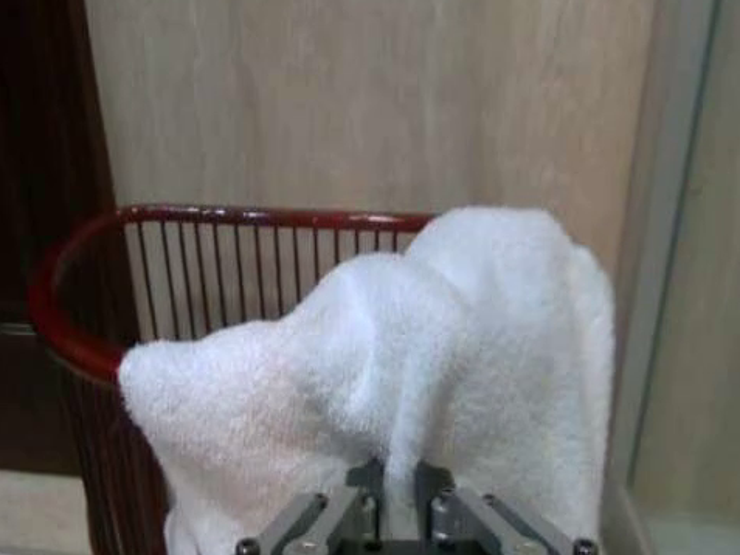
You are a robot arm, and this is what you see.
Checking: how far is pixel <446, 58> from my camera right now, in centimeters? Number only. 40.7
How far away from the viewer does pixel <520, 16> sit, in centimeters? Number only. 39.2
Depth check: is pixel <78, 99> in front of pixel <571, 31> from the camera's point of view? (Y/N) N.
How far away from the viewer does pixel <562, 172> sit, in centimeters? Number only. 41.3
is the camera less than 100 cm away from pixel <498, 67>
(Y/N) Y.
Depth reading at pixel <273, 36>, in centimeters? Number only. 42.6
